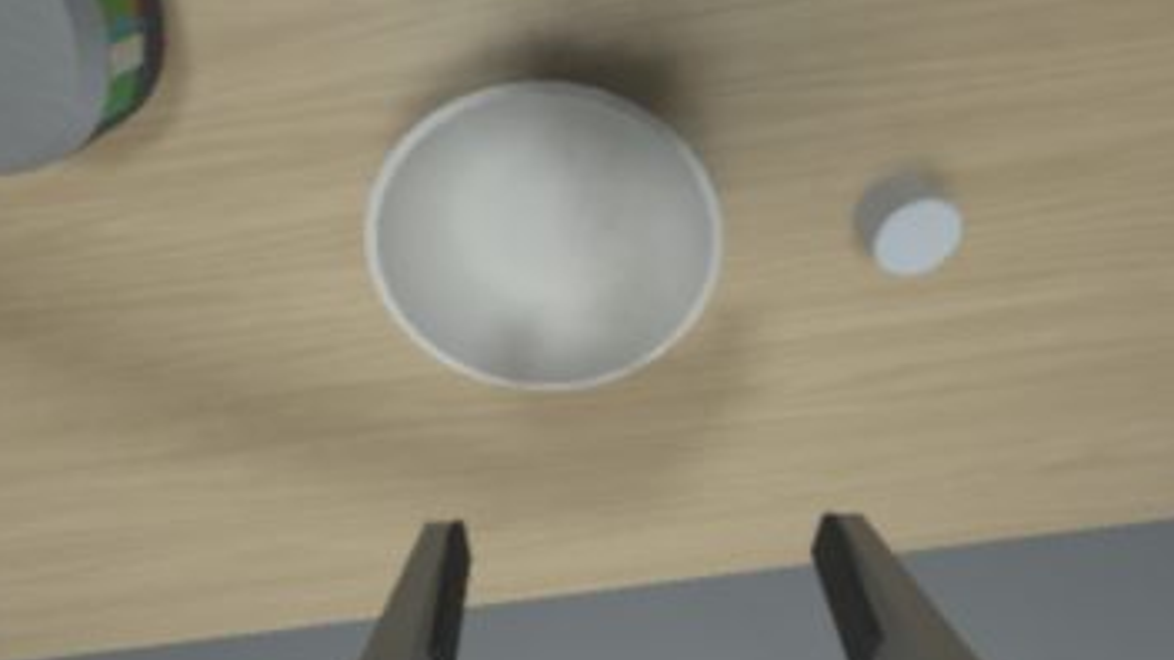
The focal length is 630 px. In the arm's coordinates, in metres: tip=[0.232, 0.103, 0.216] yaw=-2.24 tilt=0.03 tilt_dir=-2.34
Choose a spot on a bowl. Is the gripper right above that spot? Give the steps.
Bowl: pixel (545, 235)
Going straight down, the gripper lands at: (603, 224)
Error right in the picture ≈ -0.019 m
Error up in the picture ≈ -0.003 m
Picture right, in the arm's axes = (cos(yaw), sin(yaw)) = (cos(-2.24), sin(-2.24)) = (-0.620, -0.784)
Picture up, in the arm's axes = (-sin(yaw), cos(yaw)) = (0.784, -0.620)
Move = error right * picture right + error up * picture up = -0.019 * (-0.620, -0.784) + (-0.003) * (0.784, -0.620) = (0.009, 0.017) m
Target = tip + move = (0.232, 0.103) + (0.009, 0.017) = (0.241, 0.120) m
Length of the move = sqrt(0.009^2 + 0.017^2) = 0.019 m
Lined up (within 0.02 m)? 0.019 < 0.02, so yes
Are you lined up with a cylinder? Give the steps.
Cylinder: pixel (905, 225)
Going straight down, the gripper lands at: (603, 224)
Error right in the picture ≈ 0.092 m
Error up in the picture ≈ 0.006 m
Picture right, in the arm's axes = (cos(yaw), sin(yaw)) = (cos(-2.24), sin(-2.24)) = (-0.620, -0.784)
Picture up, in the arm's axes = (-sin(yaw), cos(yaw)) = (0.784, -0.620)
Move = error right * picture right + error up * picture up = 0.092 * (-0.620, -0.784) + 0.006 * (0.784, -0.620) = (-0.052, -0.076) m
Target = tip + move = (0.232, 0.103) + (-0.052, -0.076) = (0.180, 0.027) m
Length of the move = sqrt((-0.052)^2 + (-0.076)^2) = 0.092 m
Lined up (within 0.02 m)? 0.092 >= 0.02, so no
